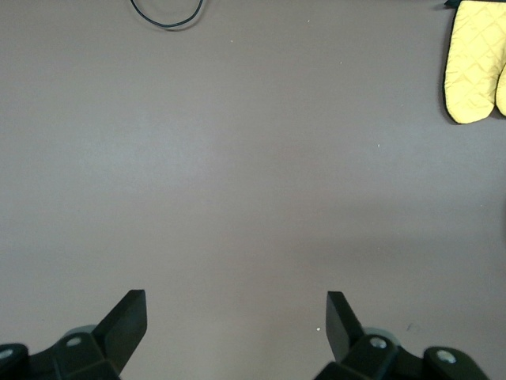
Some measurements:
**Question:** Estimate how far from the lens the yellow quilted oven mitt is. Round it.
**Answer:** Looks like 23 inches.

